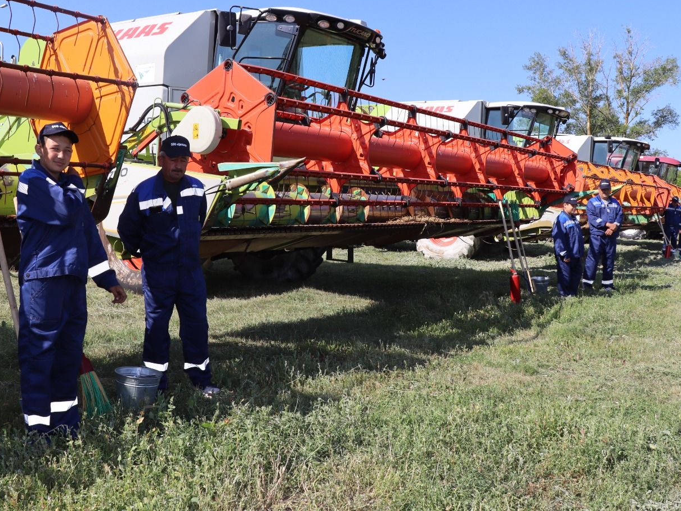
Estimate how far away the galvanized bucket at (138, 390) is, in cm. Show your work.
Edges: (115, 380), (160, 380)
Physical size ≈ 25.5 cm
Apparent size = 160 - 115 = 45 px
Focal length ≈ 670 px
Depth = focal length × physical size / apparent size = 670 × 25.5 / 45 = 379.7 cm
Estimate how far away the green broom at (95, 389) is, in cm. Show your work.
Edges: (82, 354), (109, 411)
Physical size ≈ 34.9 cm
Apparent size = √((109 - 82)² + (411 - 354)²) = 63 px
Depth = focal length × physical size / apparent size = 670 × 34.9 / 63 = 371.2 cm
